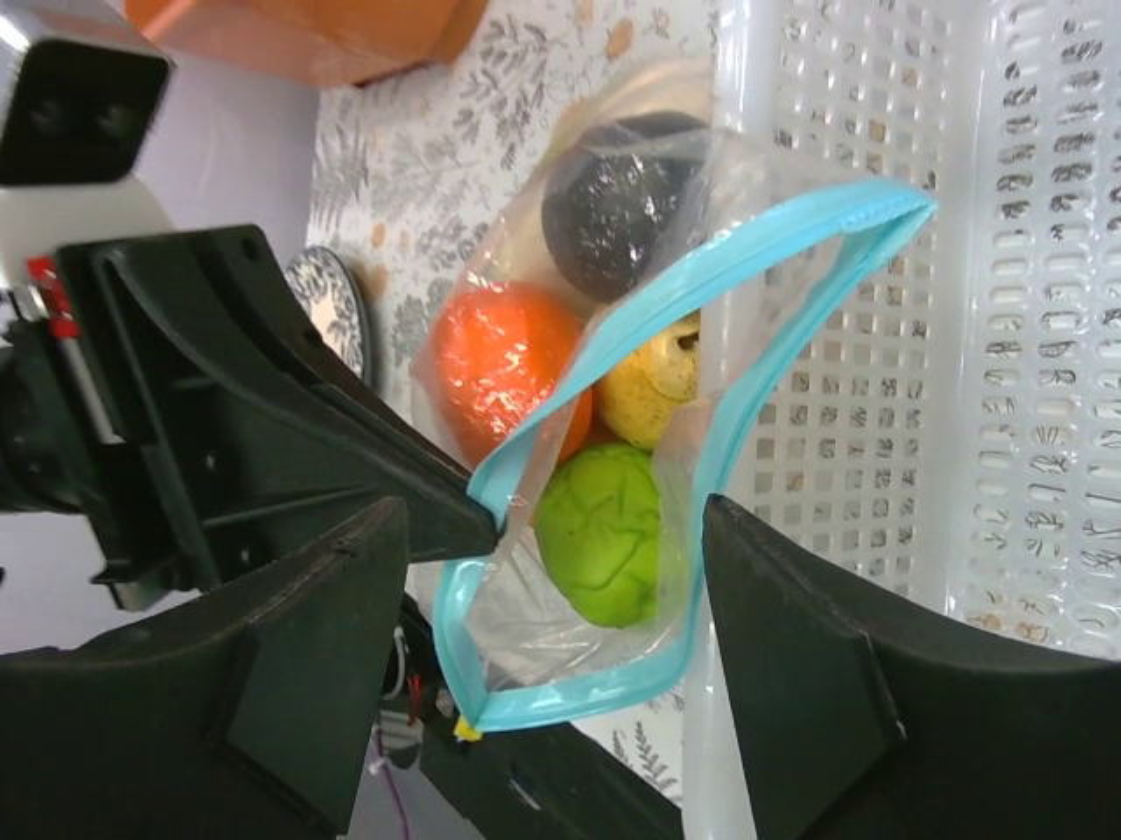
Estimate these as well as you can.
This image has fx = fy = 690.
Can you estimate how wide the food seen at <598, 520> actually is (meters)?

0.045 m

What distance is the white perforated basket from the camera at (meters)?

0.246 m

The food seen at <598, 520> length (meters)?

0.064 m

